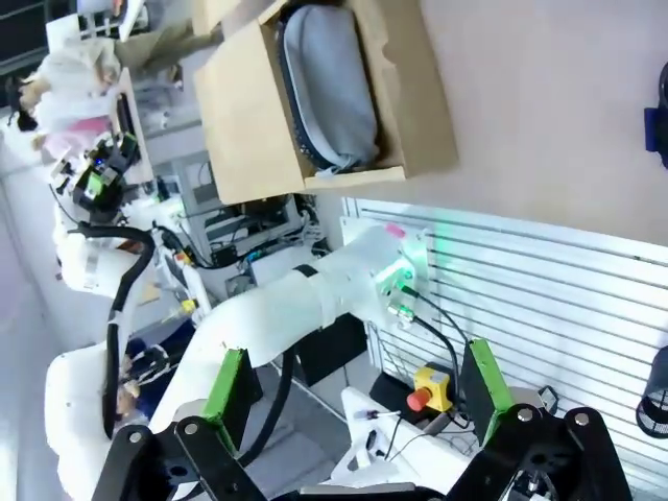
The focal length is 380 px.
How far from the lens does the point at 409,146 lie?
35.1 cm

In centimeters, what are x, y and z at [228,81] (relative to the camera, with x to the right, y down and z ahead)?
(-14.6, -24.4, 47.2)

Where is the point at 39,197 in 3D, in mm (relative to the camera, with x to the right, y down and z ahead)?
(-3421, -704, 3427)

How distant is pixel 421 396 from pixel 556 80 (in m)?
0.576

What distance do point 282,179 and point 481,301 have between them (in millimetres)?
367

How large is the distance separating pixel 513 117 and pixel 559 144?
0.053 meters

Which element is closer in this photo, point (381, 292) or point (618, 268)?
point (618, 268)

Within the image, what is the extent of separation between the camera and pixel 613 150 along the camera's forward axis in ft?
0.841

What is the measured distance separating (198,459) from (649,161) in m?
0.363

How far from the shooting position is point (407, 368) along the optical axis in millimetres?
764

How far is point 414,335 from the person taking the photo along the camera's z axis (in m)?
0.700

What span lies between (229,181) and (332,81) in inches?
9.01

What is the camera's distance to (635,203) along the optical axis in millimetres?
255

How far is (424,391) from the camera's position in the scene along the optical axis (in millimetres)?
671

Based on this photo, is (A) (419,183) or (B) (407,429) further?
(B) (407,429)

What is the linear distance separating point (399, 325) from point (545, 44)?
549 millimetres

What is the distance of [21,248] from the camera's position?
3.385m

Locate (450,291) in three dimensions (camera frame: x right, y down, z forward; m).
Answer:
(0.199, 0.057, 0.628)

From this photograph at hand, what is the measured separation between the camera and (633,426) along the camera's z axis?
0.414 meters

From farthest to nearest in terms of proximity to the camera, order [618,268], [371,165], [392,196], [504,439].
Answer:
[392,196]
[371,165]
[618,268]
[504,439]

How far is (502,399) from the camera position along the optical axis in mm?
100

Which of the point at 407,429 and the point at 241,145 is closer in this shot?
the point at 241,145

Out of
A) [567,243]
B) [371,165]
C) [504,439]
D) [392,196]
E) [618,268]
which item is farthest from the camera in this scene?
[392,196]
